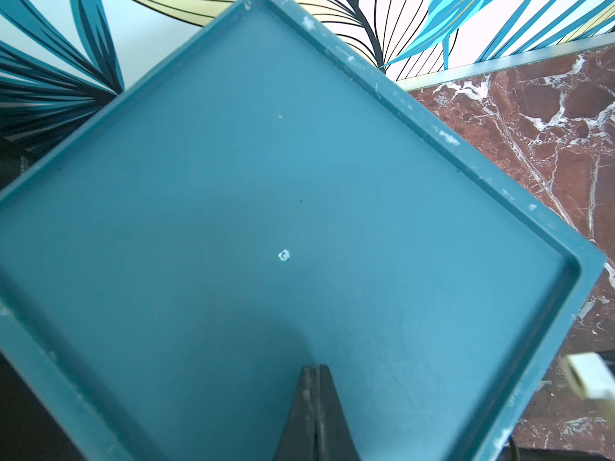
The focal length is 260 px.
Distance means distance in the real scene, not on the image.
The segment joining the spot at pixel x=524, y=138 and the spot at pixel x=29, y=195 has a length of 528 mm.
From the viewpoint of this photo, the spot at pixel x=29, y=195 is 112 mm away.
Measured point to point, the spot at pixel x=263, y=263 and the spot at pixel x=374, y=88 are 96 mm apart.
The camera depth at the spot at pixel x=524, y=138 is 376 mm.
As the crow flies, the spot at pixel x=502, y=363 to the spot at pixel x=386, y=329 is 47 mm.
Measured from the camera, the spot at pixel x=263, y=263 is 109 mm away.
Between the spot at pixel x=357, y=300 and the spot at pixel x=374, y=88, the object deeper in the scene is the spot at pixel x=374, y=88.
